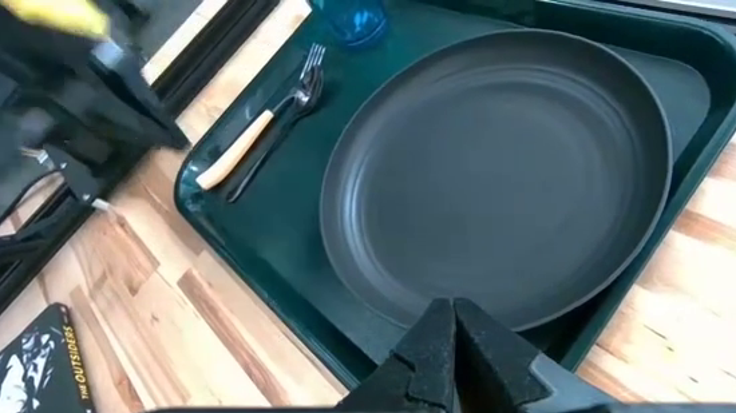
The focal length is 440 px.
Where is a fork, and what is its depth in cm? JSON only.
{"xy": [214, 174], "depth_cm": 47.1}
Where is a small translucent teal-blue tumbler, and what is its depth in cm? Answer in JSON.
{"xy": [351, 20], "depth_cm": 45.9}
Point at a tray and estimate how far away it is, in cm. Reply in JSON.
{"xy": [693, 62], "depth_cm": 31.3}
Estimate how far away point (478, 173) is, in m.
0.342
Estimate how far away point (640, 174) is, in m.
0.281
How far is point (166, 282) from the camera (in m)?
0.443
